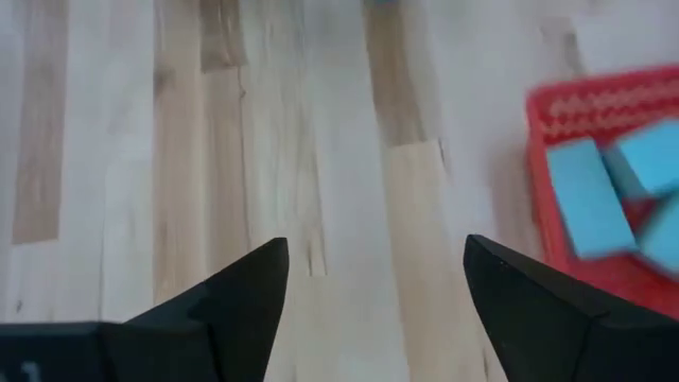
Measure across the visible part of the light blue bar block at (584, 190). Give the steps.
True size ~ 6.2 cm
Opposite edges: (567, 143), (607, 254)
Size in the image = sqrt((607 - 567)**2 + (254 - 143)**2) = 118 px
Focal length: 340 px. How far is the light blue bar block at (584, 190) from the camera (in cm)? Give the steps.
Depth = focal length * true size / size in the image = 340 * 6.2 / 118 = 17.9 cm
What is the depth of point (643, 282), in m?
0.179
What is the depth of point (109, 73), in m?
0.289
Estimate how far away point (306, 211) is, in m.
0.232
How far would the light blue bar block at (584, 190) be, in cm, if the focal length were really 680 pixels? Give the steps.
Depth = focal length * true size / size in the image = 680 * 6.2 / 118 = 35.7 cm
